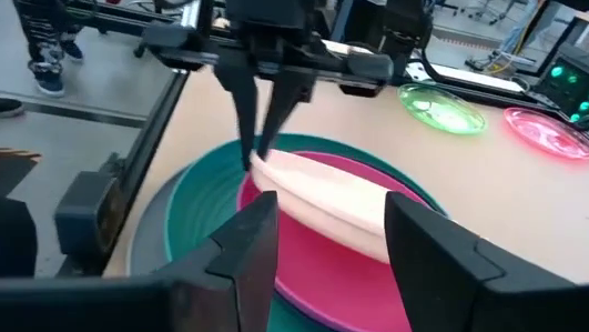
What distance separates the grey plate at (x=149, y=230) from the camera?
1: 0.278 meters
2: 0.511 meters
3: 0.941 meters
1
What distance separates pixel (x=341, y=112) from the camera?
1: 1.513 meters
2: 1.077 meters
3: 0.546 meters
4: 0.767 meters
3
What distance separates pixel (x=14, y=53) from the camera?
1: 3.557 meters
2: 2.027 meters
2
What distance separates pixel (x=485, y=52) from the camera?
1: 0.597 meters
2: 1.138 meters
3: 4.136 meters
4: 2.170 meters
3
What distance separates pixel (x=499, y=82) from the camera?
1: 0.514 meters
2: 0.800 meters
2
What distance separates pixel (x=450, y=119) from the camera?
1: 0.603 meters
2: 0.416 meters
1
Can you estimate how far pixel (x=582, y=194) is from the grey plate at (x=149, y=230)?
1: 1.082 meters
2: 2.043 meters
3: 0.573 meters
3
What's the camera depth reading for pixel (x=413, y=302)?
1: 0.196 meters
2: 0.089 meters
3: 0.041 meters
2
